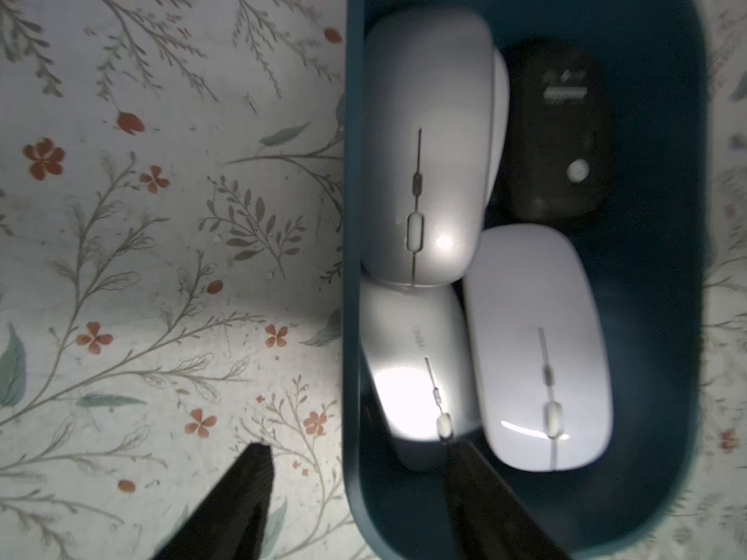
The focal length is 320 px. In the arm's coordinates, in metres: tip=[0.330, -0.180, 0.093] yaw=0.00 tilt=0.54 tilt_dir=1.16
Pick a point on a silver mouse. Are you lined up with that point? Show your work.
Silver mouse: pixel (415, 345)
Spot straight below the gripper: (346, 439)
Error right in the image ≈ 0.042 m
Error up in the image ≈ 0.022 m
Image right, in the arm's axes = (cos(yaw), sin(yaw)) = (cos(0.00), sin(0.00)) = (1.000, 0.000)
Image up, in the arm's axes = (-sin(yaw), cos(yaw)) = (0.000, 1.000)
Move = error right × image right + error up × image up = 0.042 × (1.000, 0.000) + 0.022 × (0.000, 1.000) = (0.042, 0.022) m
New position = tip + move = (0.330, -0.180) + (0.042, 0.022) = (0.372, -0.158) m
Distance to move = √(0.042² + 0.022²) = 0.047 m
Lined up (within 0.02 m)? 0.047 ≥ 0.02, so no
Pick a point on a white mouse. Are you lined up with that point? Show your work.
White mouse: pixel (537, 339)
Spot straight below the gripper: (346, 439)
Error right in the image ≈ 0.095 m
Error up in the image ≈ 0.025 m
Image right, in the arm's axes = (cos(yaw), sin(yaw)) = (cos(0.00), sin(0.00)) = (1.000, 0.000)
Image up, in the arm's axes = (-sin(yaw), cos(yaw)) = (0.000, 1.000)
Move = error right × image right + error up × image up = 0.095 × (1.000, 0.000) + 0.025 × (0.000, 1.000) = (0.095, 0.025) m
New position = tip + move = (0.330, -0.180) + (0.095, 0.025) = (0.425, -0.155) m
Distance to move = √(0.095² + 0.025²) = 0.098 m
Lined up (within 0.02 m)? 0.098 ≥ 0.02, so no
